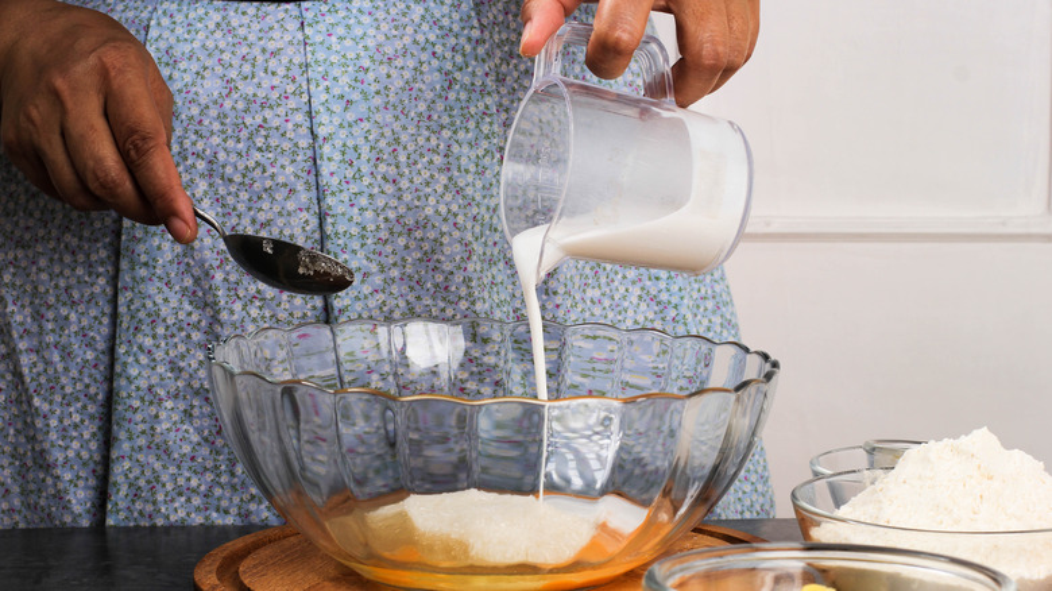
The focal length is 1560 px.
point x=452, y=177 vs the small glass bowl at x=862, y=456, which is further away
point x=452, y=177
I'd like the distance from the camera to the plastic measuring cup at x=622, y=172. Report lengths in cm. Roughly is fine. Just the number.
63
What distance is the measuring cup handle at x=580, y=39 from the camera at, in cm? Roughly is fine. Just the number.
65
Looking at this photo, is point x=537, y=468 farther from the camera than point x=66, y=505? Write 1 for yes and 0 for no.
0
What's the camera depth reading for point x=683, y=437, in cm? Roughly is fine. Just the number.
56
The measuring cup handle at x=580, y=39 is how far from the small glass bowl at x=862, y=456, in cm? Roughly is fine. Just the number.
21
